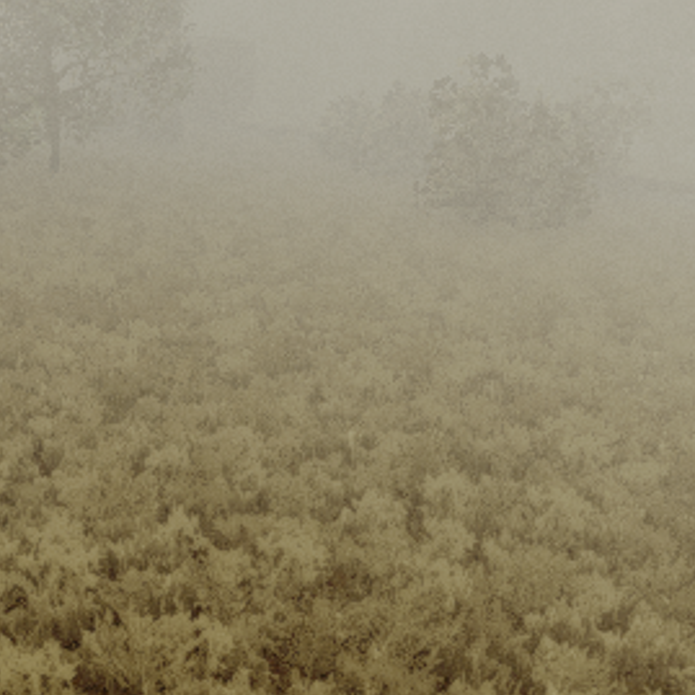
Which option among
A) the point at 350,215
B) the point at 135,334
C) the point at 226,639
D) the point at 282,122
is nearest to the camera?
the point at 226,639

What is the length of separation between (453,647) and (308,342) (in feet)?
22.6

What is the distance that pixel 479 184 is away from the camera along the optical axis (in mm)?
23678

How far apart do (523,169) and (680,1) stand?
1095 inches

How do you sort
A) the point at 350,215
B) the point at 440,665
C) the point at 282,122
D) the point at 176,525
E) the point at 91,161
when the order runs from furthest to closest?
the point at 282,122 > the point at 91,161 > the point at 350,215 > the point at 176,525 > the point at 440,665

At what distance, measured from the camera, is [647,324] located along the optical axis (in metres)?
16.1

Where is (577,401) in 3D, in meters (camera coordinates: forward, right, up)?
(11.86, 3.15, -0.78)

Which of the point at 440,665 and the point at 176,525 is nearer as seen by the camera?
the point at 440,665

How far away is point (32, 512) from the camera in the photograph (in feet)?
25.9

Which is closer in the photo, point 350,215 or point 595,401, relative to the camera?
point 595,401

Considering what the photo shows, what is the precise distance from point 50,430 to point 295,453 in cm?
287

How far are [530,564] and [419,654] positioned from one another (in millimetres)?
1209

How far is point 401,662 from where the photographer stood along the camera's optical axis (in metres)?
5.92

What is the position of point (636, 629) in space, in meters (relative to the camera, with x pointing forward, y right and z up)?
(6.80, 2.28, -2.26)

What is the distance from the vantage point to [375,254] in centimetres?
1926

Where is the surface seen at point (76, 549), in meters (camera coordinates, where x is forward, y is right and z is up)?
(6.40, -2.19, -1.62)

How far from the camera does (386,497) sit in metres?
8.33

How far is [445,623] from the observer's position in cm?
626

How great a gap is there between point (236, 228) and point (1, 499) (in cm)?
1326

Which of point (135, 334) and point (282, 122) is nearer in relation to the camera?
point (135, 334)

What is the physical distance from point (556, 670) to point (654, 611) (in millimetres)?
1296

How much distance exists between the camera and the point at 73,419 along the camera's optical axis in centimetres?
994
